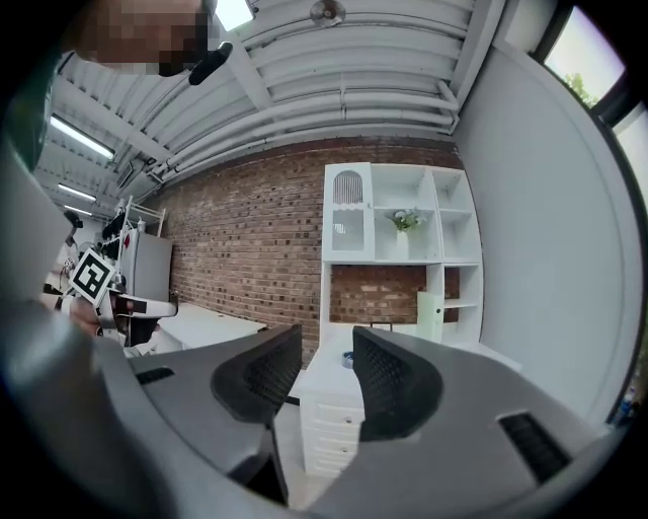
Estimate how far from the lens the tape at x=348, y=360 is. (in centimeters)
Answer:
About 61.4 centimeters
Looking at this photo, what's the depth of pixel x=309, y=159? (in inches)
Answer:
About 58.2 inches
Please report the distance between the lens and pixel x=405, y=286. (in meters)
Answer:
About 1.089 meters
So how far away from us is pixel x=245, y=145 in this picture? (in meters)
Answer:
About 1.506 meters
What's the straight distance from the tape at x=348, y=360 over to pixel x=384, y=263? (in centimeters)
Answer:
About 56.9 centimeters
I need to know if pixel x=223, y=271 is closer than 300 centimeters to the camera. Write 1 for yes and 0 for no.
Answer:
1
